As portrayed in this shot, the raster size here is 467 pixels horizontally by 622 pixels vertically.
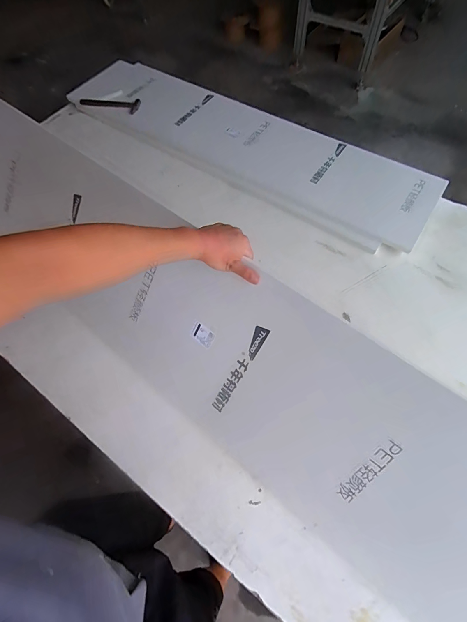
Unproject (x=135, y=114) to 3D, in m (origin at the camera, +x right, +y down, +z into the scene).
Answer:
(-0.368, -0.742, 1.117)

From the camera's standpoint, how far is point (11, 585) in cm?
22.5

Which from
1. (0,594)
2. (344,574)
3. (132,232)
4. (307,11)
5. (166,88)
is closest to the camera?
(0,594)

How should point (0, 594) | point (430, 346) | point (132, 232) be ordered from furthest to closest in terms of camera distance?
point (430, 346)
point (132, 232)
point (0, 594)

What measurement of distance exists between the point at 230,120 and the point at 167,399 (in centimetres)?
94.3

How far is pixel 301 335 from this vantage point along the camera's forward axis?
0.65m

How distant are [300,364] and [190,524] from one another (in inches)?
15.26

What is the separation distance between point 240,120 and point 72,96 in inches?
29.39

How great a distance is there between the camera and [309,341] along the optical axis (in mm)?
653

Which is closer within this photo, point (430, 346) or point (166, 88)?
point (430, 346)

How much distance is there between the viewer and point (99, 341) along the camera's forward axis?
716 millimetres

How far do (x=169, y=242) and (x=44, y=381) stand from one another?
1.738 feet

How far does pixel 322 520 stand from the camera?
0.59 metres

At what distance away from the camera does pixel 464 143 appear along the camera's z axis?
192.4 cm

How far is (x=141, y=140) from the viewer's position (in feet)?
3.49

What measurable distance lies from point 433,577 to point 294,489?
0.27m

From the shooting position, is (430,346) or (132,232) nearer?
(132,232)

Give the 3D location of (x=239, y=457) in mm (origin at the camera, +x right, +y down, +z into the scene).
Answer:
(13, 311, 629)

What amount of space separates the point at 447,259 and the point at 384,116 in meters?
1.89

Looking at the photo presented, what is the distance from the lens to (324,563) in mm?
562

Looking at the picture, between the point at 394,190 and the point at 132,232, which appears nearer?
the point at 132,232

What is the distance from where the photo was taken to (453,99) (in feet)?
6.64

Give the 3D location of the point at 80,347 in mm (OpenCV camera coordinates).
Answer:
(-373, 90, 724)
